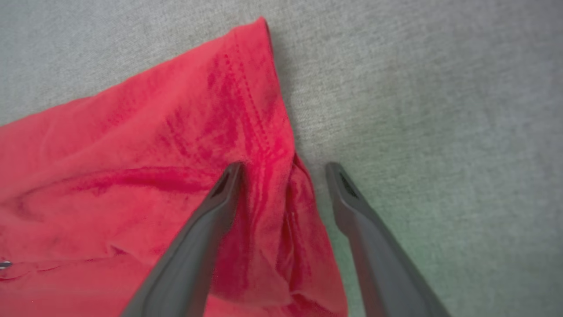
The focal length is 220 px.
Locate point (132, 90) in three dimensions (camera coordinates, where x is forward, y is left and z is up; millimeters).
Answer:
(107, 74, 33)

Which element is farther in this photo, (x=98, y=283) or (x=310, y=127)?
(x=98, y=283)

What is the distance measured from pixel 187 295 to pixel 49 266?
0.153m

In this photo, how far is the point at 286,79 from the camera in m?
0.099

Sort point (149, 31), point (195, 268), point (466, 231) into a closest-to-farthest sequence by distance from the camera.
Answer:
point (195, 268), point (466, 231), point (149, 31)

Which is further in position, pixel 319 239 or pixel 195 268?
pixel 319 239

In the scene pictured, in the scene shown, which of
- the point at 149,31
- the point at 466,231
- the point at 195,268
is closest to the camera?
the point at 195,268

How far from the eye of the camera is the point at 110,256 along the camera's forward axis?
0.125 m

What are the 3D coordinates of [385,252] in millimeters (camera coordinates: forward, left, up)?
(64, -32, -29)

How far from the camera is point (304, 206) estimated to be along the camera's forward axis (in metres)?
0.096

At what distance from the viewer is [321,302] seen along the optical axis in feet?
0.309

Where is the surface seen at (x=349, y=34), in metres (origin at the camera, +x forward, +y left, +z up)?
(0.091, -0.029, 0.052)

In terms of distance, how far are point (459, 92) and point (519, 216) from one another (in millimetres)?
55

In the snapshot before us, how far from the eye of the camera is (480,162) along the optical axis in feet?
0.273

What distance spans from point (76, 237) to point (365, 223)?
16.4 centimetres

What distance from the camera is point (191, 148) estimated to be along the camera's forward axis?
0.101 metres

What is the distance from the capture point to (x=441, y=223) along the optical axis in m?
0.089

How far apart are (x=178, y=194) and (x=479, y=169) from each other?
13.5 centimetres

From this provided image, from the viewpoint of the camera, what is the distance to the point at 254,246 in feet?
0.321

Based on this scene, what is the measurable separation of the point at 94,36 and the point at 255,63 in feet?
0.365

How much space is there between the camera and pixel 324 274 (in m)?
0.095

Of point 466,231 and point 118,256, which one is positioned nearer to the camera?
point 466,231

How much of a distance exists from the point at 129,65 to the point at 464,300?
0.657 feet
